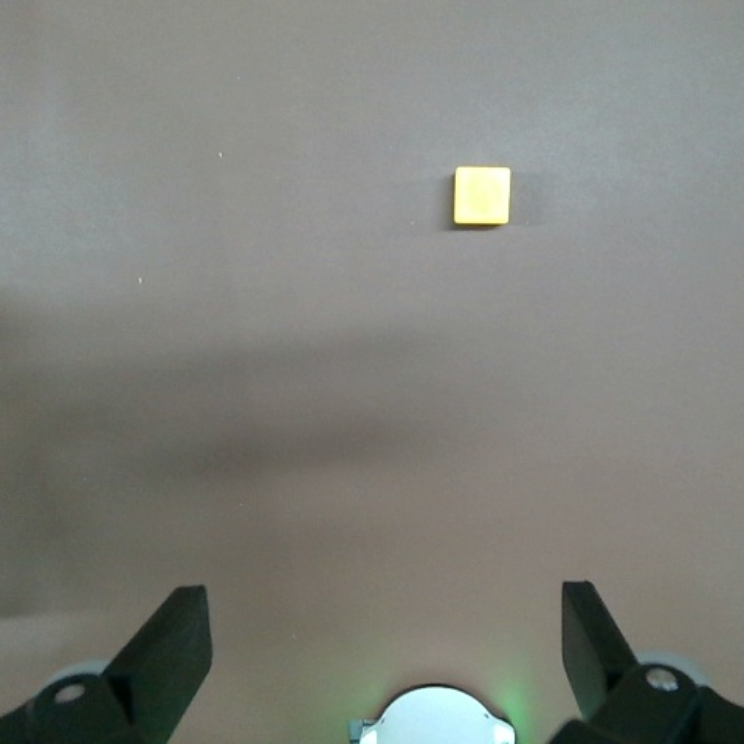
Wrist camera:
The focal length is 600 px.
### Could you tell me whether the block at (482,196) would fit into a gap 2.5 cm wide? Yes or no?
no

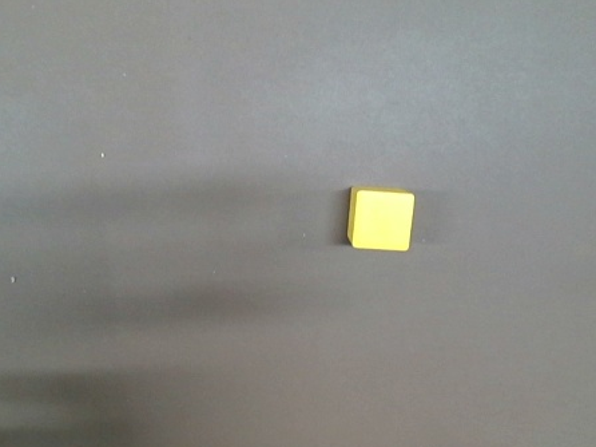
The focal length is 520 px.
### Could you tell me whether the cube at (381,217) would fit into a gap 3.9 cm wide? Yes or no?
no

